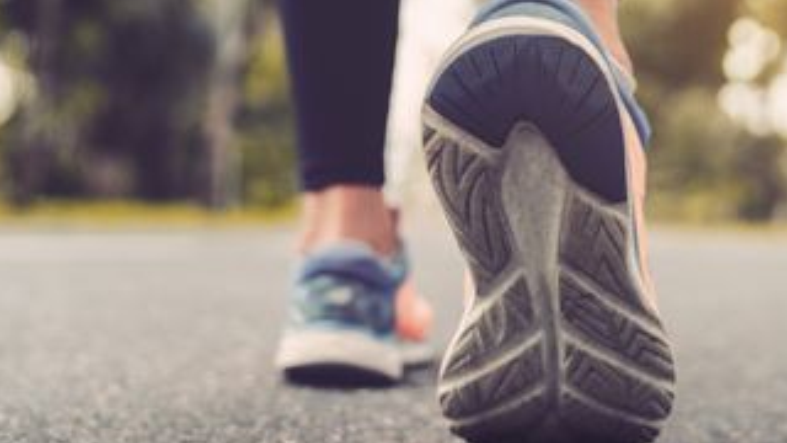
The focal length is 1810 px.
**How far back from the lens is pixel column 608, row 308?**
86.8 cm

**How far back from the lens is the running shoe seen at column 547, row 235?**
86.3 cm

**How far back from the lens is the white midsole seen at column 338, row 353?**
117.4 cm

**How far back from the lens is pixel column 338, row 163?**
118.9 cm

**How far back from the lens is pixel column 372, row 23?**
118.1 cm

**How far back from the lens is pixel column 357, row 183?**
119.8 cm

